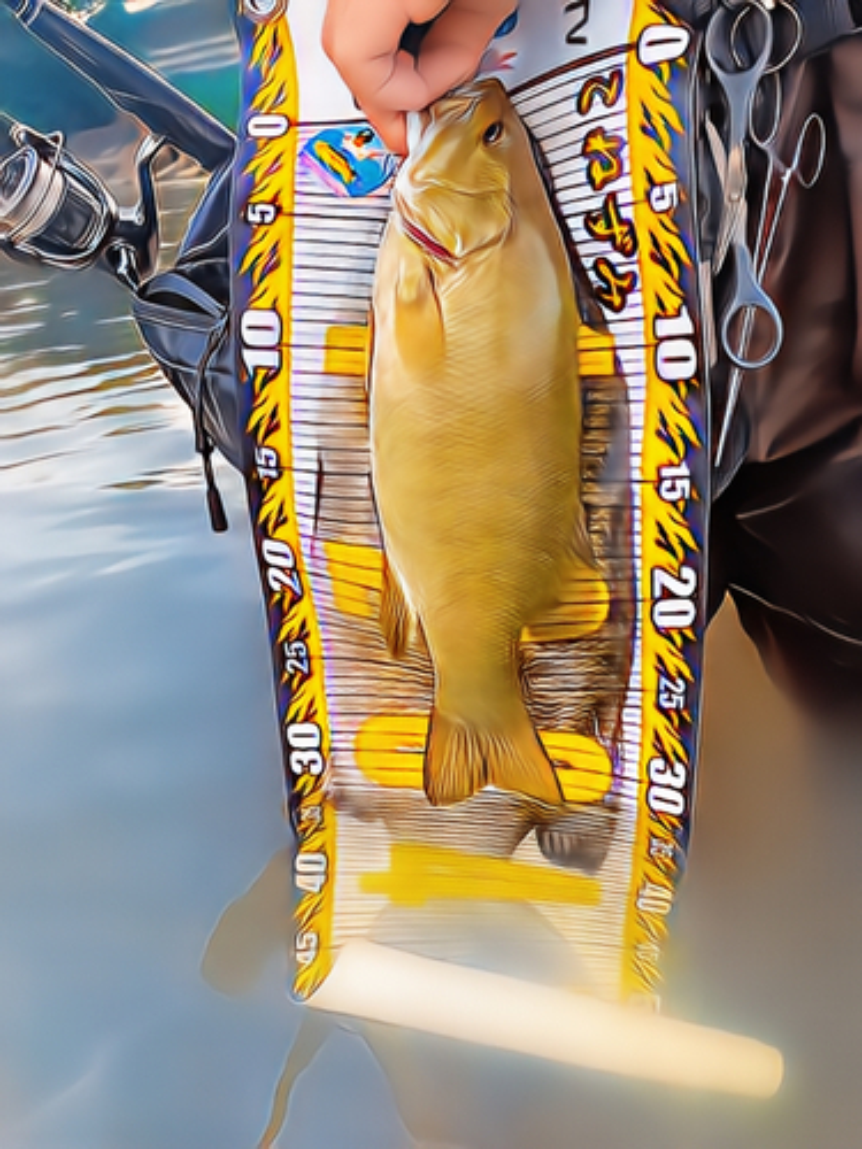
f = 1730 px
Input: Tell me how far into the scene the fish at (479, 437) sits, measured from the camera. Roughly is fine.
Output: 76 centimeters
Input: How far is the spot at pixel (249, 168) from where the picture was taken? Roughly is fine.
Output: 77 centimeters
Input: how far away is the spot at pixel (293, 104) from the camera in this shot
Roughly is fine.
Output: 76 centimeters
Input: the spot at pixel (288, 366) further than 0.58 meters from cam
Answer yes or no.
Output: yes
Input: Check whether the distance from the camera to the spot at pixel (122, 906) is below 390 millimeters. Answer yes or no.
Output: no
